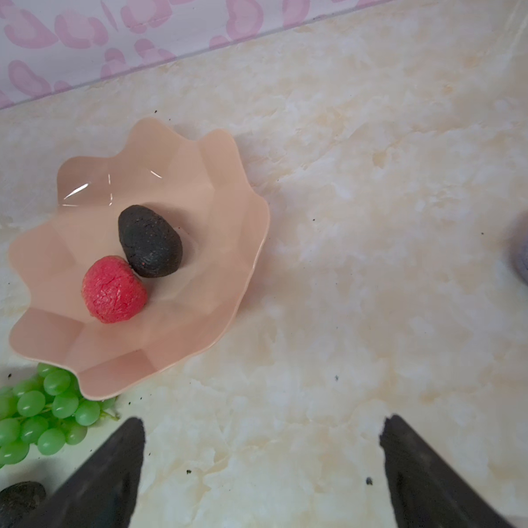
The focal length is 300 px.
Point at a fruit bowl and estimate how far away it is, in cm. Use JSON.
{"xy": [176, 174], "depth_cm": 32.5}
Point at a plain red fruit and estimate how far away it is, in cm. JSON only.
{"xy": [114, 294], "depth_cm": 26.5}
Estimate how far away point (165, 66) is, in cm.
45.3
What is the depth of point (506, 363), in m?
0.226
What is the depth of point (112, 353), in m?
0.257
